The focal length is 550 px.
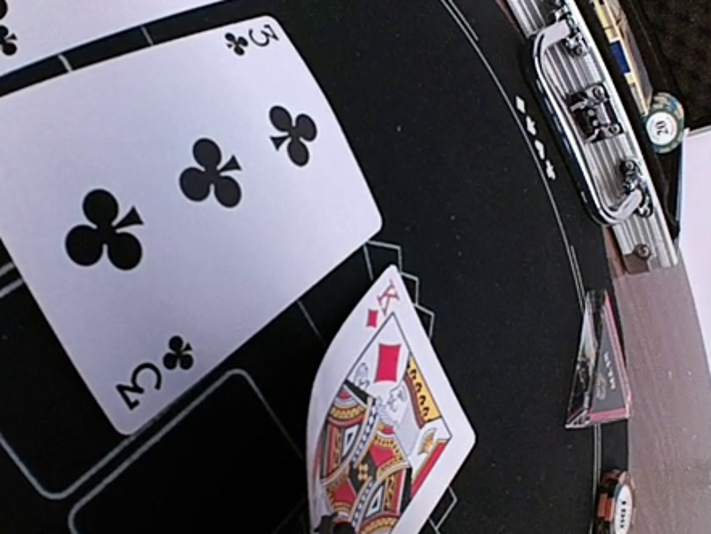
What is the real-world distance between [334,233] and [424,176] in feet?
0.147

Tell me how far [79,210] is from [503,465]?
0.145 metres

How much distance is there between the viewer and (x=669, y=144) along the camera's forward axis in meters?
0.380

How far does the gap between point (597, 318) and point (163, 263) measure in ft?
0.655

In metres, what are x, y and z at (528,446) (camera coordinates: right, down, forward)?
(0.061, 0.063, 0.179)

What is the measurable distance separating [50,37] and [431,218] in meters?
0.112

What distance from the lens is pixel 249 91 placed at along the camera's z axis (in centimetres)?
11.8

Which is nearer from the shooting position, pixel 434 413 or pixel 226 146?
pixel 226 146

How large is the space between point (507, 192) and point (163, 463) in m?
0.156

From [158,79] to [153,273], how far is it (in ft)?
0.131

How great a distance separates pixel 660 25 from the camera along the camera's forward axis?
382 millimetres

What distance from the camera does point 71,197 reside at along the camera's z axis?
85 millimetres

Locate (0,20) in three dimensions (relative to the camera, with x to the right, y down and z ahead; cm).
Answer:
(-6.4, -4.5, 7.7)

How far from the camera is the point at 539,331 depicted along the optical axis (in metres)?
0.197

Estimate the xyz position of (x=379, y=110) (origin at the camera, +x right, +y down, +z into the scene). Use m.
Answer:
(0.007, -0.044, 0.152)

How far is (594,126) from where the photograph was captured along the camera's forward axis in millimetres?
258

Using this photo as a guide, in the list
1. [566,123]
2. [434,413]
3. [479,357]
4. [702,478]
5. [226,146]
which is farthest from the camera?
[702,478]

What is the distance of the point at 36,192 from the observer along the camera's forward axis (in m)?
0.080

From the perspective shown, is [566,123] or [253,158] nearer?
[253,158]

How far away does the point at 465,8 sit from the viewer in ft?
0.687

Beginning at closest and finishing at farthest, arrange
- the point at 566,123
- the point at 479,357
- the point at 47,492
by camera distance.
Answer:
the point at 47,492 → the point at 479,357 → the point at 566,123

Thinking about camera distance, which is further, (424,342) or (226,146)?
(424,342)

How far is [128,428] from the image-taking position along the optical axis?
0.278 ft
